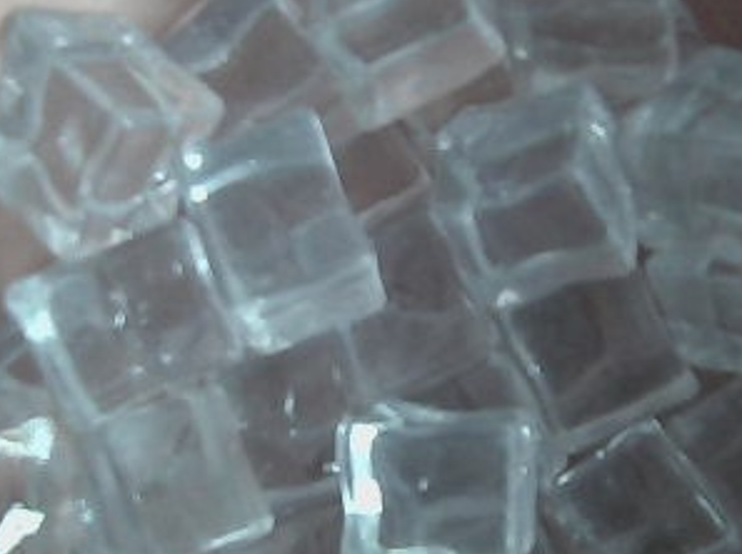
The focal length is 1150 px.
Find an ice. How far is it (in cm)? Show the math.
Pixel: (93, 116)
Edge pixels: (35, 232), (134, 27)
Apparent size = sqrt((134 - 35)^2 + (232 - 27)^2) = 228 px
True size: about 2.9 cm
Depth = focal length * true size / apparent size = 1150 * 2.9 / 228 = 14.6 cm
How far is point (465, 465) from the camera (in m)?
0.153
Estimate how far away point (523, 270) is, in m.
0.158
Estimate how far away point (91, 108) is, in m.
0.144
